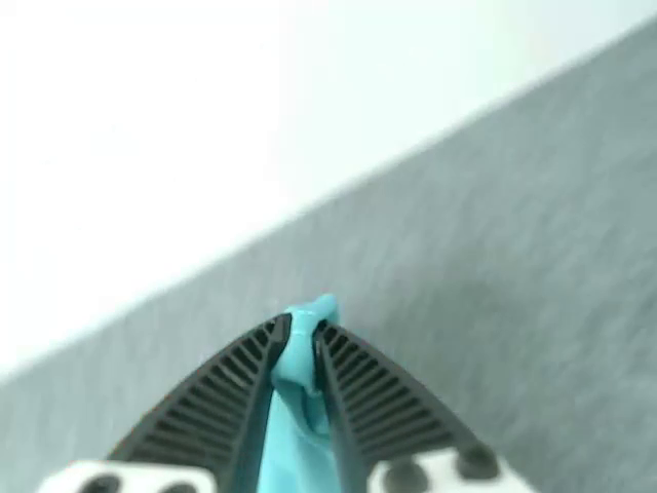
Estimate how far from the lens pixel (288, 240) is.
518 mm.

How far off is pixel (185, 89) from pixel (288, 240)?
~195 mm

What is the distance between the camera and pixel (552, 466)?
Estimated at 332 mm.

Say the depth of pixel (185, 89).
About 388 mm from the camera.

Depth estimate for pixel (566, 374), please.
I'd estimate 363 mm.

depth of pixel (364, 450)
I'd say 84 mm.

